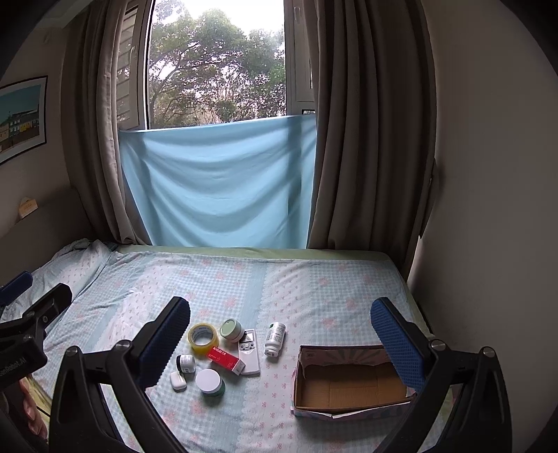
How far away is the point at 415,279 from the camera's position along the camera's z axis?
3.114 ft

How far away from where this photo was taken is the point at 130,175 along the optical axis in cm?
110.1

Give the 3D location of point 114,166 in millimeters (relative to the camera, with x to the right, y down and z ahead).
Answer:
(-906, -389, 873)

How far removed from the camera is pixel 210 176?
1111mm

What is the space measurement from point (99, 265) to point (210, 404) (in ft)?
3.16

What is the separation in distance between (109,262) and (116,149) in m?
0.63

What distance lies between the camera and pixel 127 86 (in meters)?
0.84

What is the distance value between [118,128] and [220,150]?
79.0 cm

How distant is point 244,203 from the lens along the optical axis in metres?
1.18

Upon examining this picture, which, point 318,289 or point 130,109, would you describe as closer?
point 318,289

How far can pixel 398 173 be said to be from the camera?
33.21 inches

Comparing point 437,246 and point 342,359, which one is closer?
point 342,359

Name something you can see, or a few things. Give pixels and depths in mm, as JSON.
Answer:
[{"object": "cardboard box", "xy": [349, 383], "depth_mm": 458}, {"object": "tape", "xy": [203, 339], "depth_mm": 609}]

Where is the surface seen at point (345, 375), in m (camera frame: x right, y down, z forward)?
(0.182, 0.381, 0.481)

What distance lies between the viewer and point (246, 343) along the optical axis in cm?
58.8

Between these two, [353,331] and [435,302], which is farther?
[435,302]

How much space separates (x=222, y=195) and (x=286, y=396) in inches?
40.37

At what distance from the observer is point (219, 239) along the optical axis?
130.0cm
